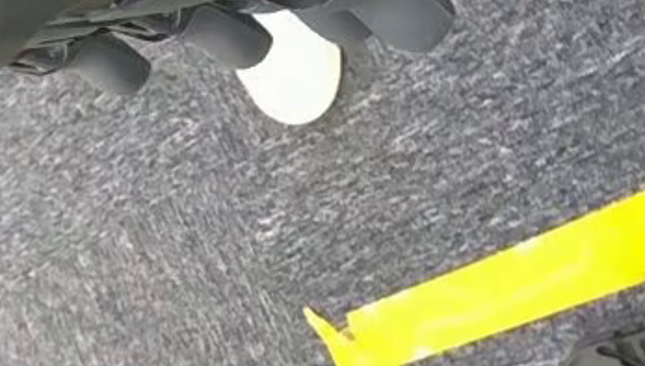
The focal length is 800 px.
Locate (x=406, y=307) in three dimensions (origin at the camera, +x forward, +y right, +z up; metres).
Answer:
(0.690, 0.069, -0.107)

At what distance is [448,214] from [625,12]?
19.5 centimetres

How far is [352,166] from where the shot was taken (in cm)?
70.2

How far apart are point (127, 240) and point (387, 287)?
0.29m

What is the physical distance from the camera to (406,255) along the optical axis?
0.69 meters

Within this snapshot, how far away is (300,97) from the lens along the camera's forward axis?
0.70 metres

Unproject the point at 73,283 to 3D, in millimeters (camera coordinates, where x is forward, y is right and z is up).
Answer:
(869, -280, -112)

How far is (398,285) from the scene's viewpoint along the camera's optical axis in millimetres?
692

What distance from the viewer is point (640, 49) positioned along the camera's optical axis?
23.22 inches

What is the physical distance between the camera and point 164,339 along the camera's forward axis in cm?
81.7

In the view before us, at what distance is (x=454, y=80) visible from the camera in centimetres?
65.4

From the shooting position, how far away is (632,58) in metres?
0.59

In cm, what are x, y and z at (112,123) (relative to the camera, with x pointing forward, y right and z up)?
(82.1, -22.0, 6.2)

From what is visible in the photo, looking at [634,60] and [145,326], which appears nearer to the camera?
[634,60]

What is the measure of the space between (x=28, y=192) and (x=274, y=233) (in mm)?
326

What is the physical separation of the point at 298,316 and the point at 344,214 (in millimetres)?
109

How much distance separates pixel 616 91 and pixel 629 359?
19.2cm

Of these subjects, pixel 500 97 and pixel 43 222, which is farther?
pixel 43 222

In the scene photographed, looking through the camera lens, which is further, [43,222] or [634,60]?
[43,222]

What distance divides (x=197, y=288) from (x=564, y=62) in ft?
1.31

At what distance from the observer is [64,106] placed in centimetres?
85.0
